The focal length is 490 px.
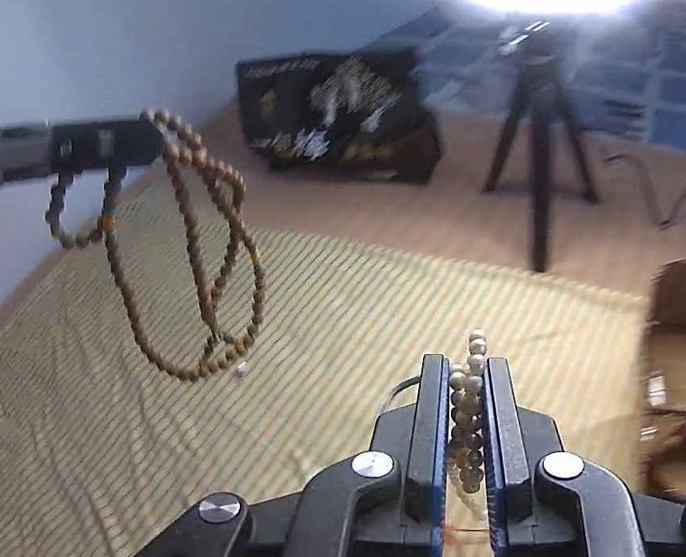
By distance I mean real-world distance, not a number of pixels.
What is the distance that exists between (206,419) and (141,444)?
0.205 feet

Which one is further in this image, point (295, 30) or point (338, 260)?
point (295, 30)

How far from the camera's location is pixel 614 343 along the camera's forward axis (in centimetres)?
32.1

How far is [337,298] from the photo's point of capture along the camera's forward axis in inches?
16.71

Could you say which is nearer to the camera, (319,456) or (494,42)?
(319,456)

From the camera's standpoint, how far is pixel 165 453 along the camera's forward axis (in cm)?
34.9

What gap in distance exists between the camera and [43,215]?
58.7 cm

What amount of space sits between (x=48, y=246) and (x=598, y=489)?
2.341 ft

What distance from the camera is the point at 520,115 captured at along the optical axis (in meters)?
0.398

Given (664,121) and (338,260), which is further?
(664,121)

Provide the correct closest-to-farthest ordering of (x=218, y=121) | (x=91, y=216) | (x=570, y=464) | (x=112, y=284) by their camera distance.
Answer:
(x=570, y=464) → (x=112, y=284) → (x=91, y=216) → (x=218, y=121)

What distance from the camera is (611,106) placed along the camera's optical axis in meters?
0.598

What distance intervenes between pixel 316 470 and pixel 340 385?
0.226ft

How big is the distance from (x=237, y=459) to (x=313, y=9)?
2.681 ft

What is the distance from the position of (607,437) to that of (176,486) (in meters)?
0.301

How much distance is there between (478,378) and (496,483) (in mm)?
42

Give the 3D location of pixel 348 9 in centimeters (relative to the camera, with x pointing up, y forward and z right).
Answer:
(55.0, 91.4, -1.2)

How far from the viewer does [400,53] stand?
0.450 m

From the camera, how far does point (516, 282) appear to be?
1.271ft

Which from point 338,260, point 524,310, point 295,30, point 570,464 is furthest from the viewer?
point 295,30

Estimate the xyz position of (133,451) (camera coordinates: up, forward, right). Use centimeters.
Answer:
(-13.8, 35.6, -17.5)

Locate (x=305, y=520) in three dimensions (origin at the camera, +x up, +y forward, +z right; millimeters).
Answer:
(-37, 70, -7)

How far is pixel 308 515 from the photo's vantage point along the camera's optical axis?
7.1 cm
